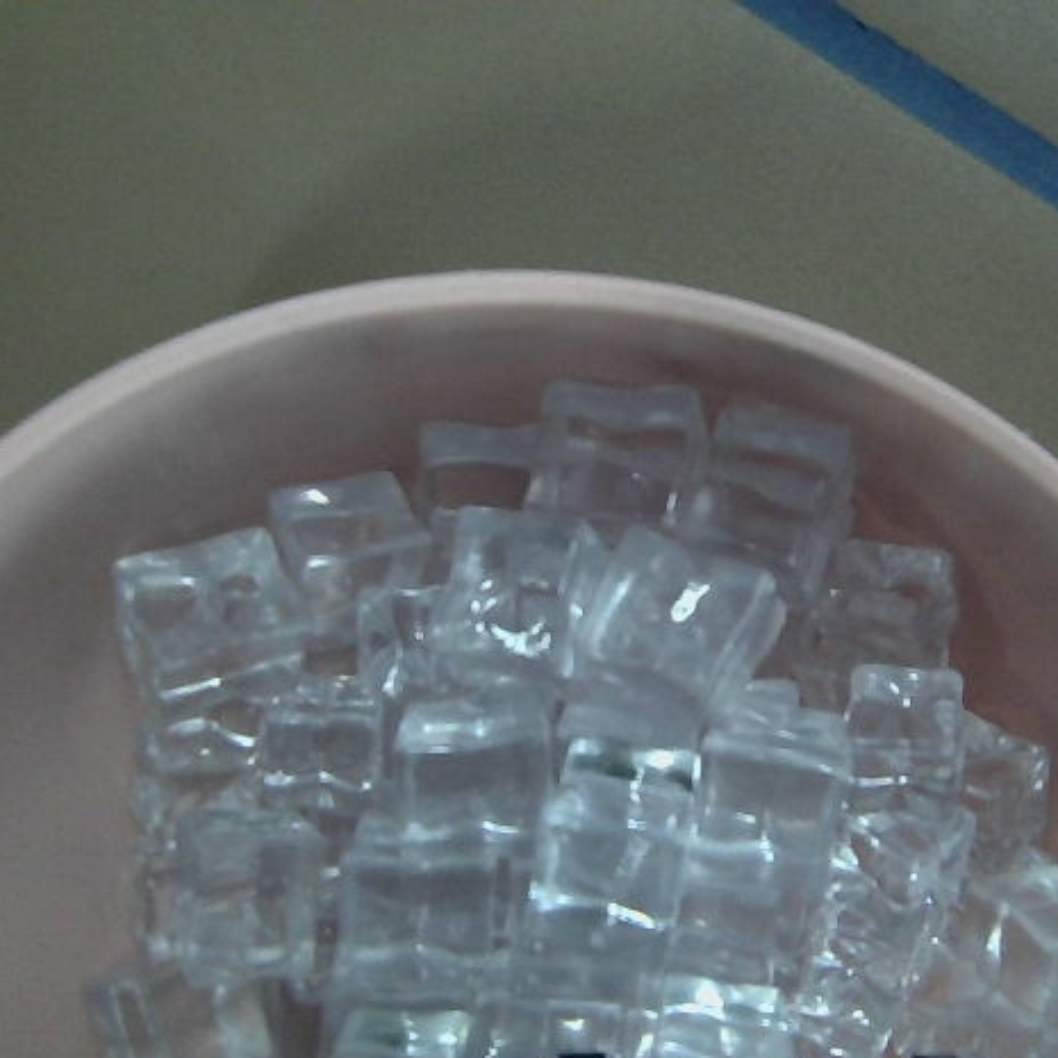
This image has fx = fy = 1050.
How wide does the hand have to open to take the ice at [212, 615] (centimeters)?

roughly 2.7 centimetres

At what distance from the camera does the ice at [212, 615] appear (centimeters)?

roughly 17.0 centimetres

